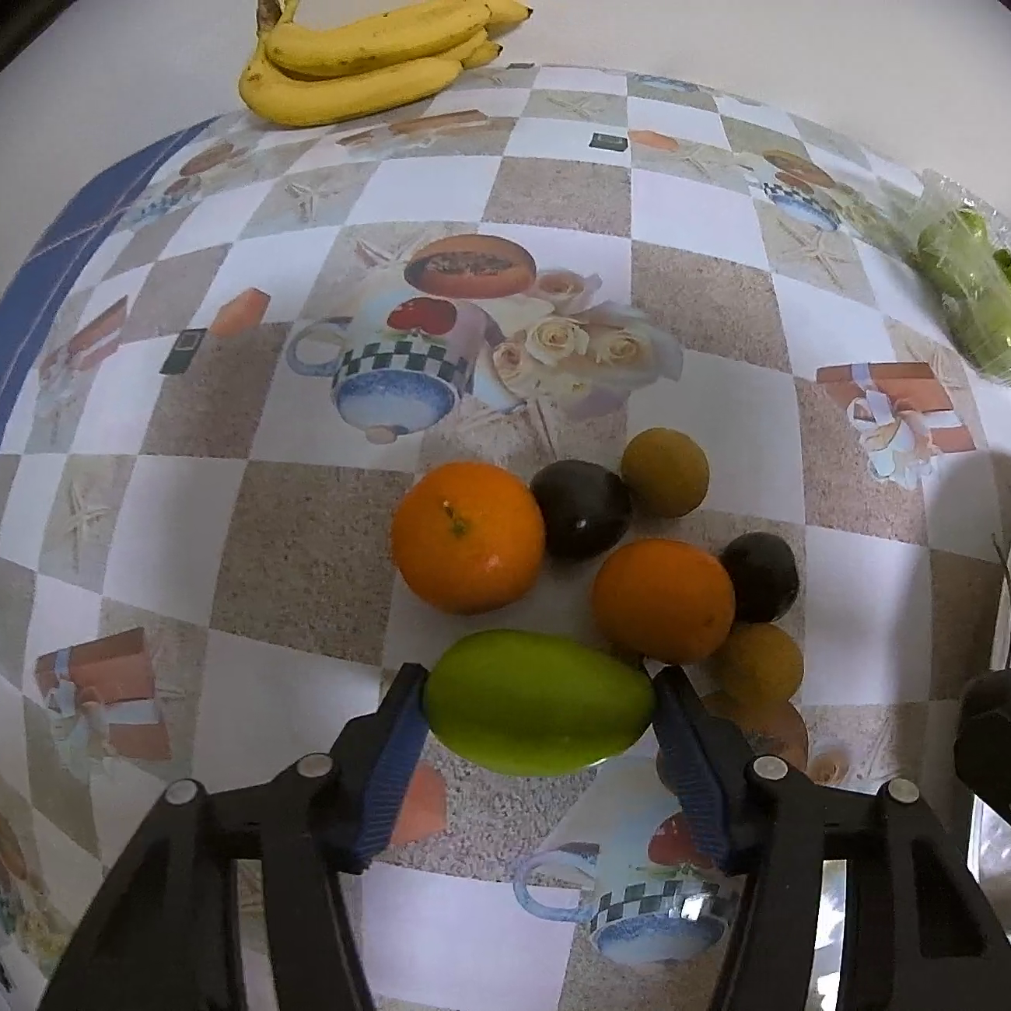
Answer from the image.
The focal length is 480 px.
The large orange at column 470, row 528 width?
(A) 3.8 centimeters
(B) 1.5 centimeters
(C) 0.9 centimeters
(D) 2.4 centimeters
A
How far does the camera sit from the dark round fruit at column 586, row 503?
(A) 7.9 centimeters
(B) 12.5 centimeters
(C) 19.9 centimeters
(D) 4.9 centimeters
B
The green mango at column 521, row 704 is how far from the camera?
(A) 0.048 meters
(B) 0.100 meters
B
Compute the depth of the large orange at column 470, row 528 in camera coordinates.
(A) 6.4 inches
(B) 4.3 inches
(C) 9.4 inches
B
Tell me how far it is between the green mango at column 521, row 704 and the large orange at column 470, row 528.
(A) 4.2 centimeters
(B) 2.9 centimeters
A
